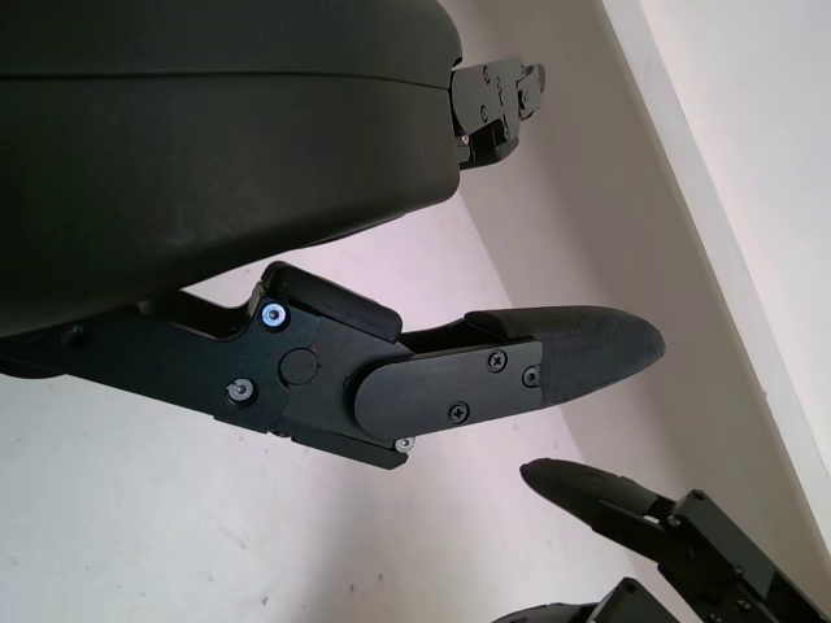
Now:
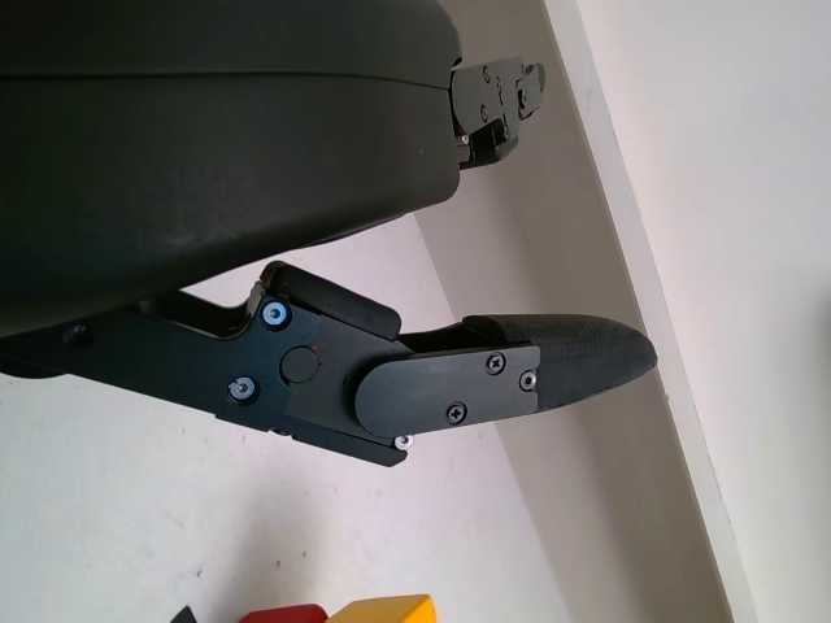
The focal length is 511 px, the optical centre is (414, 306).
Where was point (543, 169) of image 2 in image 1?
[602, 154]
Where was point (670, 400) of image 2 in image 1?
[770, 396]
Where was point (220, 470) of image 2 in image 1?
[282, 483]
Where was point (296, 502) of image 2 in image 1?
[367, 520]
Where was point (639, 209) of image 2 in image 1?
[715, 185]
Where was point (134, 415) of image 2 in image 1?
[187, 423]
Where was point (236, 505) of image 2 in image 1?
[302, 523]
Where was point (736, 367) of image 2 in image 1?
out of view
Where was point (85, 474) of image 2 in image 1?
[136, 487]
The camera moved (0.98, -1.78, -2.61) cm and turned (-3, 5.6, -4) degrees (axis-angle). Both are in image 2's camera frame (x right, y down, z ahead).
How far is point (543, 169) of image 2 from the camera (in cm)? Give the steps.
Same point in image 1: (602, 154)
Lens distortion: small
Without the rotation = (602, 154) rotated by (3, -5.6, 4) degrees = (560, 141)
Disparity in y = 141 - 169 = -28 px
Pixels from centre = 141 - 306 = -165 px
Depth = (focal length * move down - pixels from centre * move ahead) / disparity = (511 * (-1.78) - (-165) * (-2.61)) / (-28) = (-909.58 - 430.65) / (-28) = -1340.23 / (-28) = 47.9 cm
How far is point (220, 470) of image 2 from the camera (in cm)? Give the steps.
Same point in image 1: (282, 483)
Lens distortion: small
Without the rotation = (282, 483) rotated by (3, -5.6, 4) degrees = (218, 447)
Disparity in y = 447 - 470 = -23 px
Pixels from centre = 447 - 306 = 141 px
Depth = (focal length * move down - pixels from centre * move ahead) / disparity = (511 * (-1.78) - 141 * (-2.61)) / (-23) = (-909.58 - (-368.01)) / (-23) = -541.57 / (-23) = 23.5 cm
